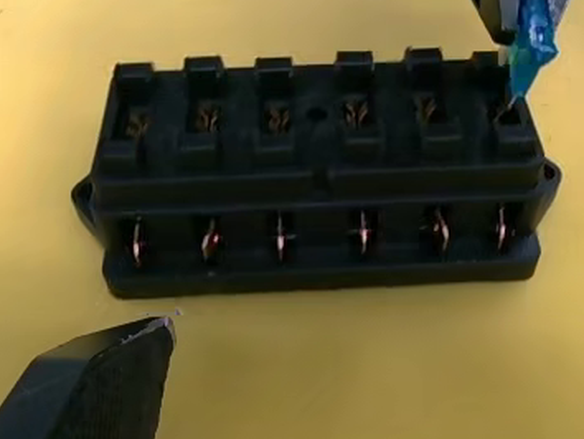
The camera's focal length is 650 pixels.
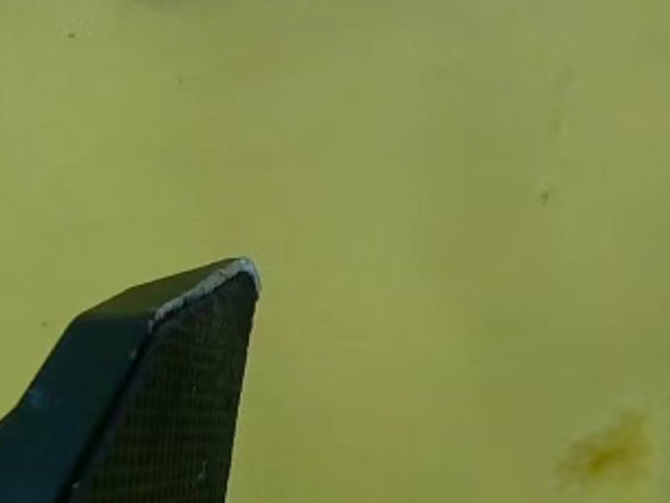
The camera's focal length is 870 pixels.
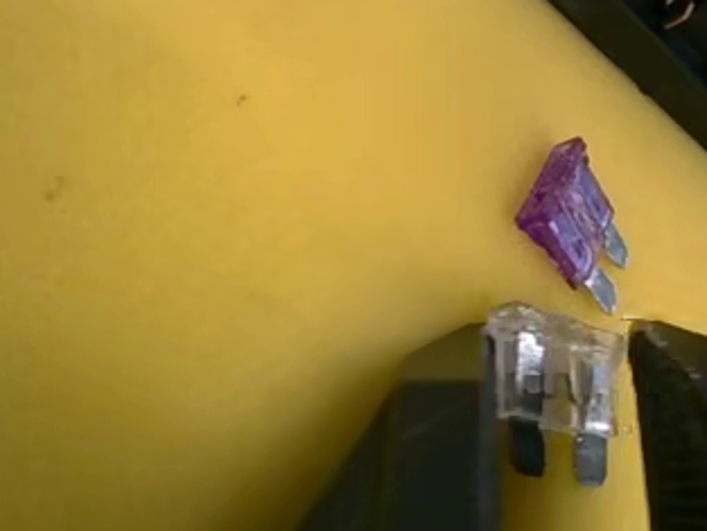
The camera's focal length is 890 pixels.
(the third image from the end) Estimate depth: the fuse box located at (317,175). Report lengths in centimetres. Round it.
13 cm

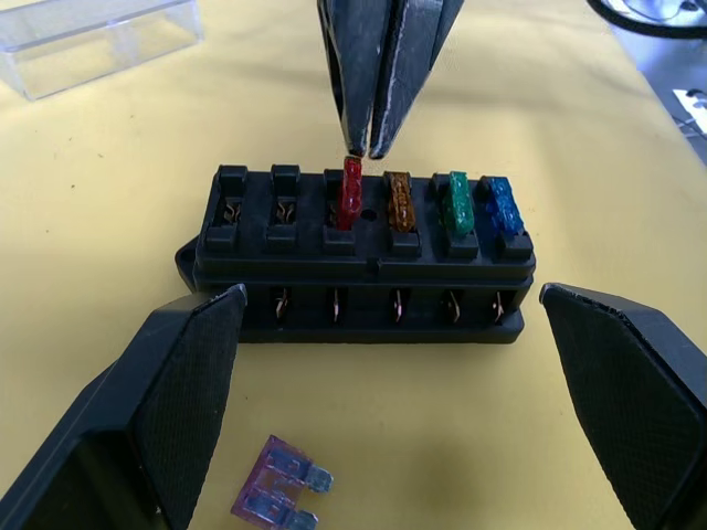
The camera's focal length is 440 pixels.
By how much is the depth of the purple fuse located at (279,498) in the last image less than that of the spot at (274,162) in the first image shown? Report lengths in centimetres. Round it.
3 cm

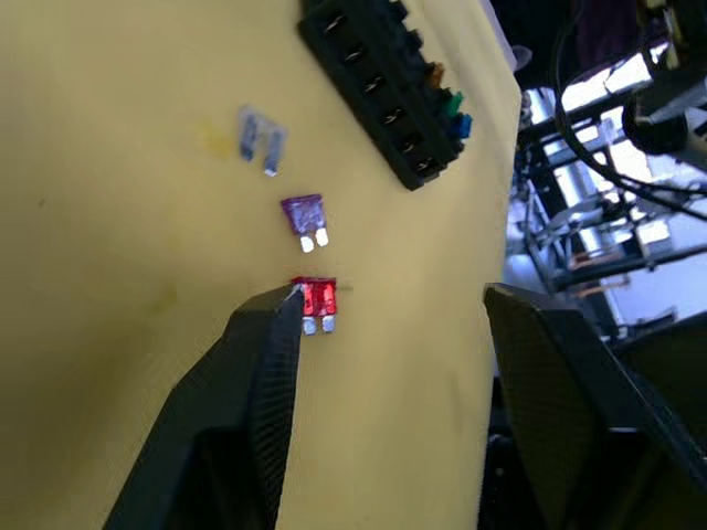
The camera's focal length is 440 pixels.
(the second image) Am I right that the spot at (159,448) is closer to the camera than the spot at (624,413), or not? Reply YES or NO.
YES

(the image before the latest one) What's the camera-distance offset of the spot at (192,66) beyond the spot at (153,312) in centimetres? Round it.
14 cm

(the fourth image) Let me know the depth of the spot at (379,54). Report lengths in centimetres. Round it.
9 cm

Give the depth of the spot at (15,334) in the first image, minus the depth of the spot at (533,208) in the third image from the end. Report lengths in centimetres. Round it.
3 cm

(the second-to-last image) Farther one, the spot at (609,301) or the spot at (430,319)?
the spot at (430,319)

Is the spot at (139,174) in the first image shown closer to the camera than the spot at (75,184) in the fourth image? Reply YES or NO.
YES

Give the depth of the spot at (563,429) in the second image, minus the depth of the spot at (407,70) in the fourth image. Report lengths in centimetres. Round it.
6 cm

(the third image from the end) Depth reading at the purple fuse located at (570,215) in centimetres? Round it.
11 cm

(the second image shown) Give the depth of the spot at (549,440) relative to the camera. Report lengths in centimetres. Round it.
15 cm

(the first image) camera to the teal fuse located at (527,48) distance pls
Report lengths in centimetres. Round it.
11 cm

